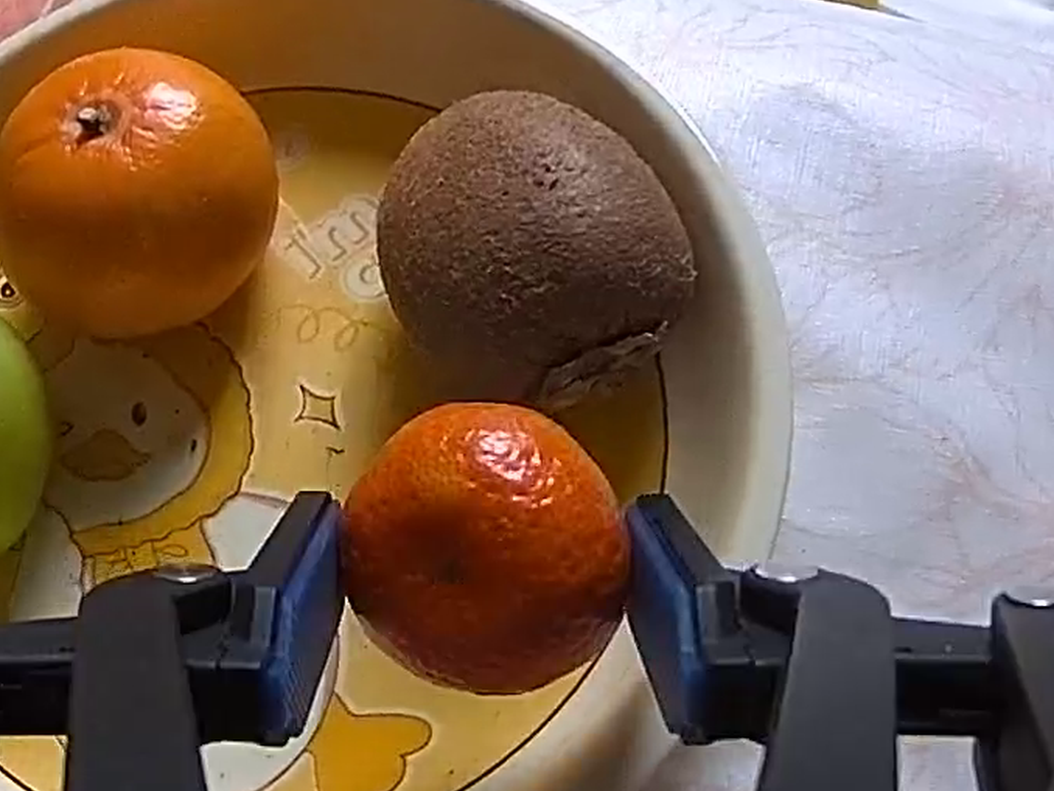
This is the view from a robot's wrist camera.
the kiwi at (538, 269) measured width: 49 mm
direct distance the bowl at (193, 431)–the kiwi at (538, 269): 79 mm
the kiwi at (538, 269) depth value: 186 mm
the mandarin at (132, 171) depth value: 200 mm
